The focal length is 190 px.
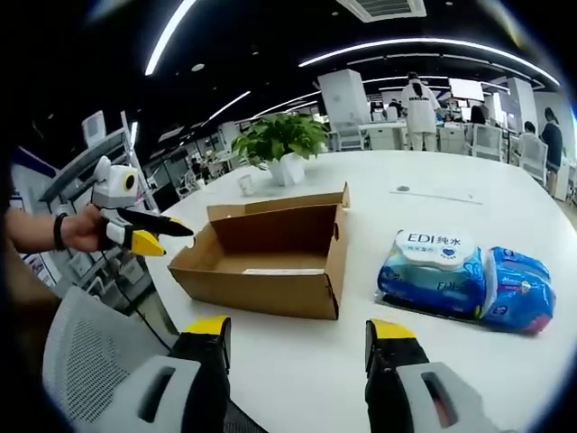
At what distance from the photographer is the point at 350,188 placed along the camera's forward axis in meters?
0.581

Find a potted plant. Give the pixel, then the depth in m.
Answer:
(281,144), 0.608 m

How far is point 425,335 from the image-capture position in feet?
0.531

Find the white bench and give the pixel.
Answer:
[433, 207]

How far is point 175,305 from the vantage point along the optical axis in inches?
12.67

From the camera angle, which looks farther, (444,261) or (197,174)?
(197,174)

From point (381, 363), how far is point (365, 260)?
25.4 cm

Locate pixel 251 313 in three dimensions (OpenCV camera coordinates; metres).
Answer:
(-0.072, 0.125, 0.270)

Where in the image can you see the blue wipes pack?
[464,275]

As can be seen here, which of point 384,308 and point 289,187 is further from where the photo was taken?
point 289,187

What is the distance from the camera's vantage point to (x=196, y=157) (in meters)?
5.116

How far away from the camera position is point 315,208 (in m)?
0.315

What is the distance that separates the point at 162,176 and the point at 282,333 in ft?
21.229

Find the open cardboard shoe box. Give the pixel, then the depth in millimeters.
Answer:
(270, 257), 377 millimeters

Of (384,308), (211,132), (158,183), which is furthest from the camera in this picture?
(211,132)

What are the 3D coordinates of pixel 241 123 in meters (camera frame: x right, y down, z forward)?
(-1.860, -3.579, 5.303)

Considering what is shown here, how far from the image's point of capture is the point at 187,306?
0.313m

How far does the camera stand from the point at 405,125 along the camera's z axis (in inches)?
95.92

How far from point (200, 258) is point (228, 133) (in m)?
6.282

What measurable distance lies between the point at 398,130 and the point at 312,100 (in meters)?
3.600

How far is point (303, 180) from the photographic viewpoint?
30.52 inches
